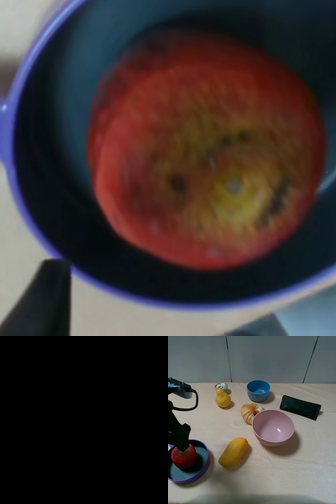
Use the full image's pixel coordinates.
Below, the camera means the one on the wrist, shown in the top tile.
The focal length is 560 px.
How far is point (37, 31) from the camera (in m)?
0.19
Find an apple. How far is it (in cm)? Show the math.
Position in the image: (210, 152)
Opposite edges: (92, 112), (316, 193)
Span in pixels = √((316 - 92)² + (193 - 112)²) = 238 px
Actual span ≈ 6.9 cm
Distance from the camera = focal length × actual span / span in pixels = 560 × 6.9 / 238 = 16.2 cm
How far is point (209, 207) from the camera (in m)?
0.15
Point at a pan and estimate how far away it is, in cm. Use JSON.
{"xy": [73, 6], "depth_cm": 15.6}
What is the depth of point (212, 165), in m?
0.15
